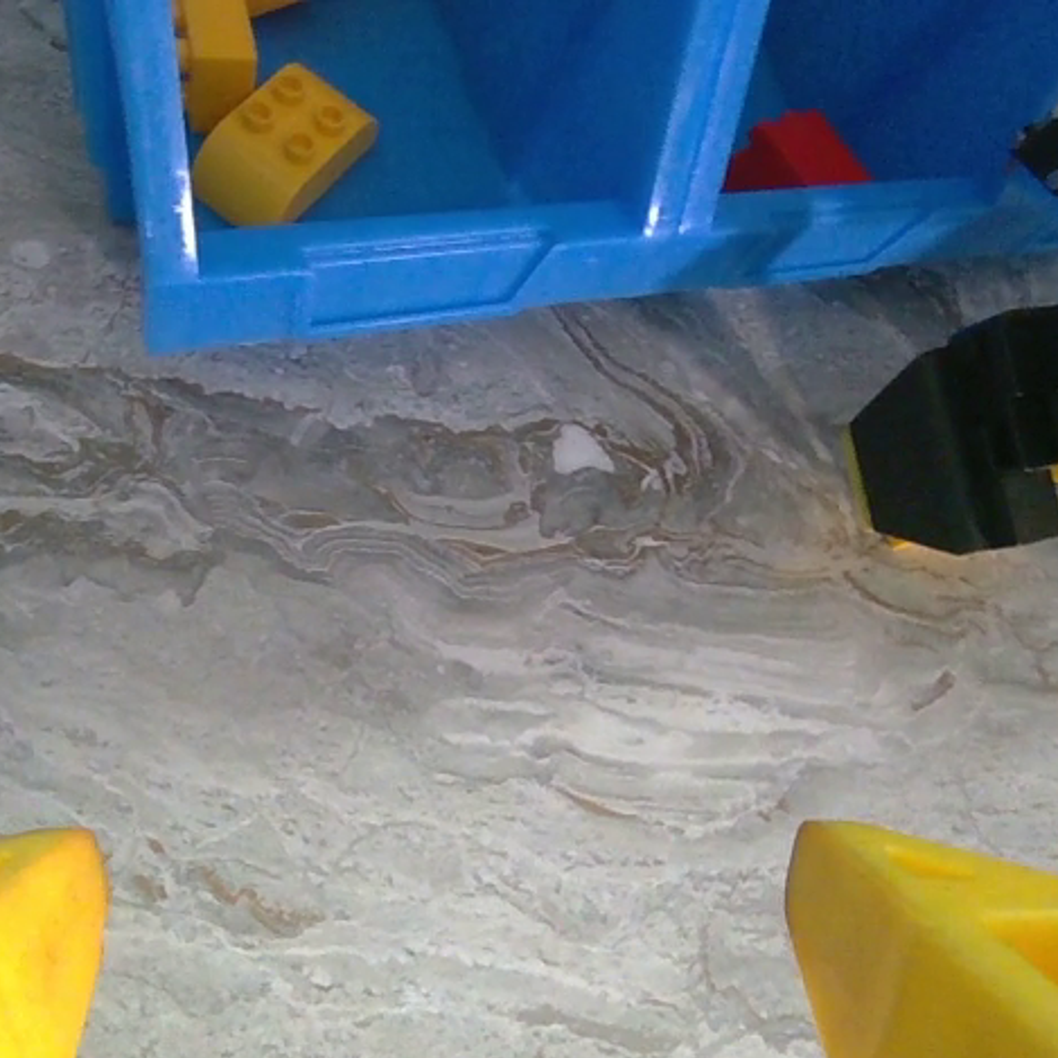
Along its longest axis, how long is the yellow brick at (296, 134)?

0.057 m

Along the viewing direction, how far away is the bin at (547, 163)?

0.293 m

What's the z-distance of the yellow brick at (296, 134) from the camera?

0.273 m

